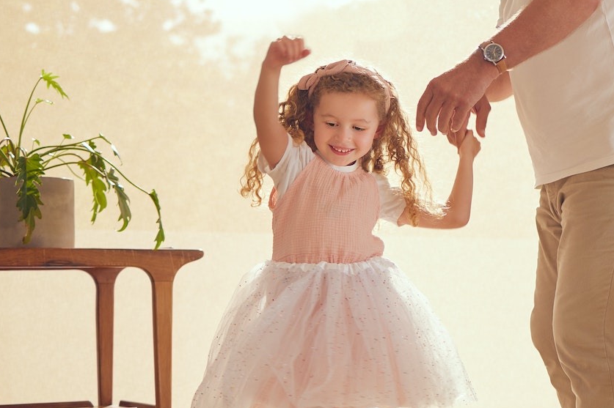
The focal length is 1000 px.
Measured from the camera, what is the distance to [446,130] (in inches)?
68.2

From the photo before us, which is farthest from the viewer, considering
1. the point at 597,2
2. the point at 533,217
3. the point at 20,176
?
the point at 533,217

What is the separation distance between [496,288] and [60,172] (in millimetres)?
1411

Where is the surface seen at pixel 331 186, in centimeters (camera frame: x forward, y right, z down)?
(193, 5, -3)

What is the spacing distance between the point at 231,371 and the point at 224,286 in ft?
4.52

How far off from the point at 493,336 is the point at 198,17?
1.35m

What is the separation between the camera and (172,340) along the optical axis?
292cm

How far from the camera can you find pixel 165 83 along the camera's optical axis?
320 cm

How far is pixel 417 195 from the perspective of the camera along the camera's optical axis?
2.04 m

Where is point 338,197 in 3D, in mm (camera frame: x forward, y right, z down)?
(1928, 62, -12)

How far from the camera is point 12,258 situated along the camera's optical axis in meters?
2.46

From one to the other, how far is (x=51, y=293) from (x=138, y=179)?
0.44 meters

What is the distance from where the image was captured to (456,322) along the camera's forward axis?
3.12 m

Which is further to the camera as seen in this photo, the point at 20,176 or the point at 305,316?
the point at 20,176

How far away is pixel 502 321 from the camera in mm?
3115

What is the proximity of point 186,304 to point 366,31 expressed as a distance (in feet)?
3.35

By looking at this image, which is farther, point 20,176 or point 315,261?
point 20,176

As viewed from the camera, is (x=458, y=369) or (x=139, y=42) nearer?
(x=458, y=369)

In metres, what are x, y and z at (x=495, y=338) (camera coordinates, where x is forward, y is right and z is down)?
(3.11, 0.60, 0.43)

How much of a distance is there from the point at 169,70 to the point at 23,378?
1.04 metres

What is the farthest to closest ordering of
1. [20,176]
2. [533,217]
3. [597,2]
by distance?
1. [533,217]
2. [20,176]
3. [597,2]

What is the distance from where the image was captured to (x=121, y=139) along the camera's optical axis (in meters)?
3.21

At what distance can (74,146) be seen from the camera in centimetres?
263
